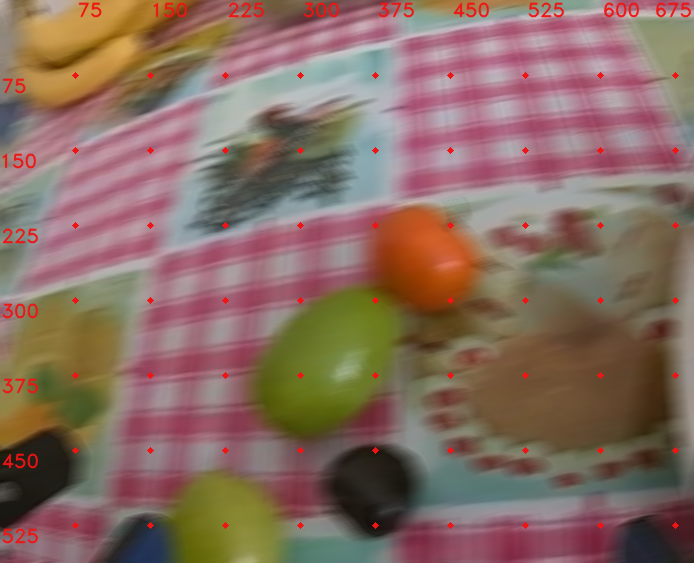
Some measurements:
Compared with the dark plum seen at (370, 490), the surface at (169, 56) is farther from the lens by 25.1 centimetres.
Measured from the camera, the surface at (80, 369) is 23.2 centimetres away.
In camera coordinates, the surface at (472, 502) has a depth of 14.2 centimetres.
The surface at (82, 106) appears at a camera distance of 40.7 centimetres.
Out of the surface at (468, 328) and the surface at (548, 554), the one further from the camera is the surface at (468, 328).
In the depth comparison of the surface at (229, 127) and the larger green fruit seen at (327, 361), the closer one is the larger green fruit seen at (327, 361).
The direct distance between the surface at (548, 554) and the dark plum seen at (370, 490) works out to 5.6 centimetres.
